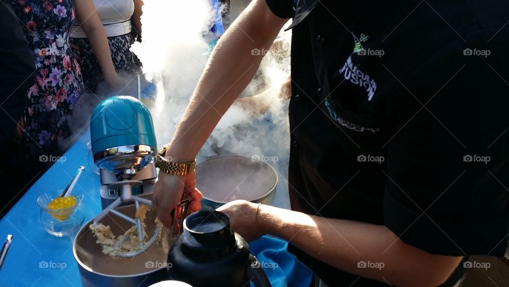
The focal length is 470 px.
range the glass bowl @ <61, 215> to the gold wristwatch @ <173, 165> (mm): 315
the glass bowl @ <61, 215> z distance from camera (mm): 1053
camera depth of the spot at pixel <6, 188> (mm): 1483
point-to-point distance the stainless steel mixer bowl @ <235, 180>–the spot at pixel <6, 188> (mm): 830
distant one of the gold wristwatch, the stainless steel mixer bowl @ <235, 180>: stainless steel mixer bowl
